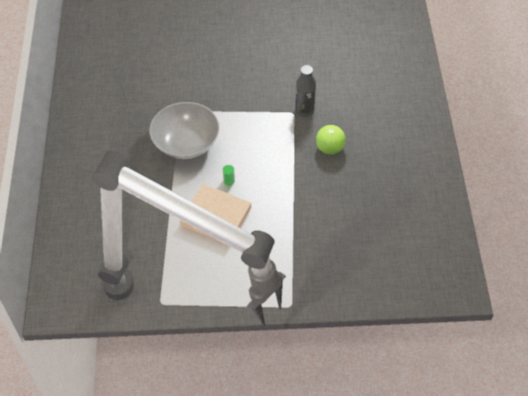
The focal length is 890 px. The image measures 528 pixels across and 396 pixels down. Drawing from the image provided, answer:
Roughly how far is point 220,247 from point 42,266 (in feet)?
1.440

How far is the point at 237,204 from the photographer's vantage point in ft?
7.421

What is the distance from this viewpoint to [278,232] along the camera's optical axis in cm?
224.1

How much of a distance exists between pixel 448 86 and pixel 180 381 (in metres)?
1.700

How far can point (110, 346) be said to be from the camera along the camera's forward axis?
308.8cm

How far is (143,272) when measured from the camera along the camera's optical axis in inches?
85.72

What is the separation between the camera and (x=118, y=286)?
2107 millimetres

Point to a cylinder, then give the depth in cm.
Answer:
(228, 175), 228.8 cm

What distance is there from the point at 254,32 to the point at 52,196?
78.8 cm

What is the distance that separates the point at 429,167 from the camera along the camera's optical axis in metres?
2.357

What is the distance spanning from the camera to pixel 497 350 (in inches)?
120.86

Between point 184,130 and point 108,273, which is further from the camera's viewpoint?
point 184,130

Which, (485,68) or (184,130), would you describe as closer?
(184,130)

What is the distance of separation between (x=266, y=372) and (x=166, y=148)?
100.8cm

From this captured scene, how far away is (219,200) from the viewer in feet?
7.446

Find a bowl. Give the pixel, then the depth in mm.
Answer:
(185, 129), 2428 mm

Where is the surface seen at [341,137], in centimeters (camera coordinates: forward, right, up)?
(233.8, 20.2, 15.9)

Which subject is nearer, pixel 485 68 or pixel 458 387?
pixel 458 387

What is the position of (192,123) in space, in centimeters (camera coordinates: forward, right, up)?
(243.1, -19.4, 20.3)
